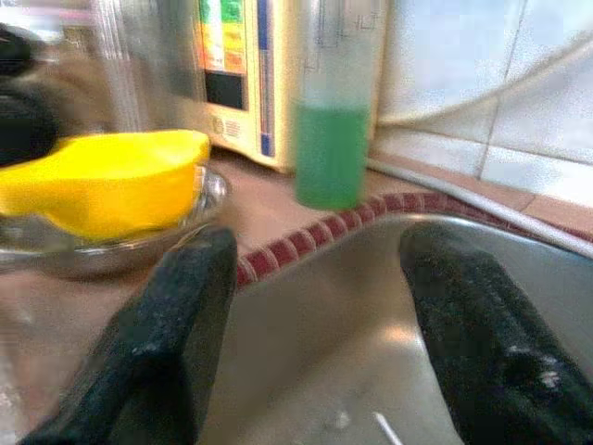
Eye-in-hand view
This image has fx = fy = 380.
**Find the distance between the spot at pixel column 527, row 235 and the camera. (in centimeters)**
About 28.9 centimeters from the camera.

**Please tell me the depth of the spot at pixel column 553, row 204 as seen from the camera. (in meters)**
I'd estimate 0.326 meters.

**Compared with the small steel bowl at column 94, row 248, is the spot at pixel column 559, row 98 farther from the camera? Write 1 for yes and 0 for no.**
1

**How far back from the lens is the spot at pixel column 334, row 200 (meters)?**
It's 0.304 meters away.

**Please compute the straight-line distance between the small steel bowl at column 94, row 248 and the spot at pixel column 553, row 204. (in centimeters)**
Approximately 36.0 centimeters.

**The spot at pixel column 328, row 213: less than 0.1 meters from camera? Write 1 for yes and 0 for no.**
0

